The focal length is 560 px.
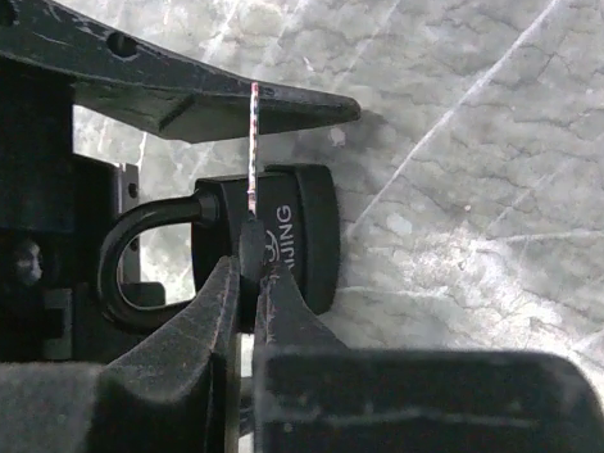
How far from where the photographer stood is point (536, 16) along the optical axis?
15.3 cm

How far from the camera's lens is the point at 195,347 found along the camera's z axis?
86mm

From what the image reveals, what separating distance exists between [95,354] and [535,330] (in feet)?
0.433

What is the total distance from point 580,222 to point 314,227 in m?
0.084

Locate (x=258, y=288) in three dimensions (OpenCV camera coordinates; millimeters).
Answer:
(-10, 13, 121)

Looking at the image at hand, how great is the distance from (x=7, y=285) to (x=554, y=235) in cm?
15.6

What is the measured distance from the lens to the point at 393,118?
7.37 inches

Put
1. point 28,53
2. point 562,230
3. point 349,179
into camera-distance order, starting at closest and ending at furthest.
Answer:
point 28,53 → point 562,230 → point 349,179

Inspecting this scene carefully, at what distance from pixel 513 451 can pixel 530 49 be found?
14.8cm

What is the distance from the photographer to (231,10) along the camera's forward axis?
0.231 m

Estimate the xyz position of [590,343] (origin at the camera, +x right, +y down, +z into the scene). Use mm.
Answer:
(79, 32, 157)

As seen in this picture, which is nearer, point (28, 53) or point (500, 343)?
point (28, 53)

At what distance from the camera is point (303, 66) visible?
0.209 meters

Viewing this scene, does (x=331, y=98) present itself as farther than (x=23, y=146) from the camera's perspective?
Yes

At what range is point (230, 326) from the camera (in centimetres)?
9.6

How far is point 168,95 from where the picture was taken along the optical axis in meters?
0.163

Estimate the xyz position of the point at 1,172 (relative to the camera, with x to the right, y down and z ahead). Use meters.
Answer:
(-0.079, -0.014, 0.142)

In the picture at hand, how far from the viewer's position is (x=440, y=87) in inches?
6.87

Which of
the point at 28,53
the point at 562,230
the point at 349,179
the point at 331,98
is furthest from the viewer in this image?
the point at 349,179

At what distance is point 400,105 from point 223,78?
60mm

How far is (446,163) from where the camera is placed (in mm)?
177

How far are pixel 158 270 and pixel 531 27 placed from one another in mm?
213

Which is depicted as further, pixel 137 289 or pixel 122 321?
pixel 137 289
